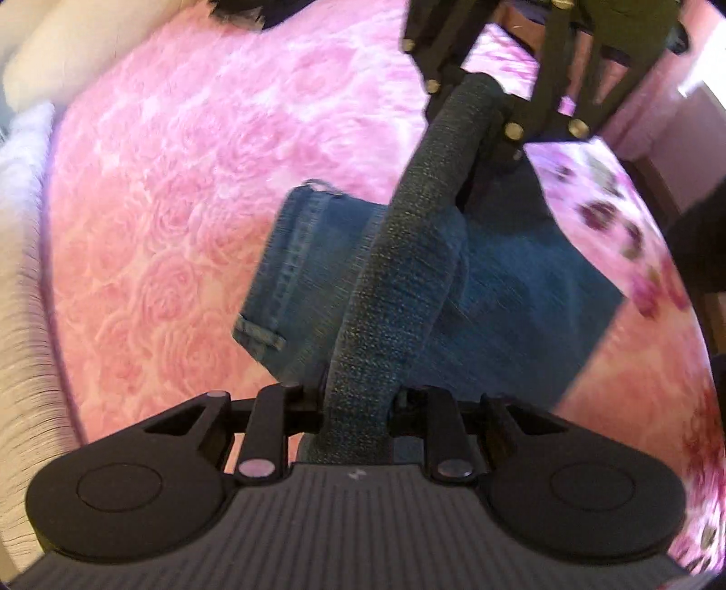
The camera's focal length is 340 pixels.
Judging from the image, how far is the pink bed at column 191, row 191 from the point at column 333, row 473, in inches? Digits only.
19.3
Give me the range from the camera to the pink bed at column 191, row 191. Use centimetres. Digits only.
43.9
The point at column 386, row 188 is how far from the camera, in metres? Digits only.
0.389
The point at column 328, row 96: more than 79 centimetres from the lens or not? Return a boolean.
False
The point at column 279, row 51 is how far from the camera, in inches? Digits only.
18.2
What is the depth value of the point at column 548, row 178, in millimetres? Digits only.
362
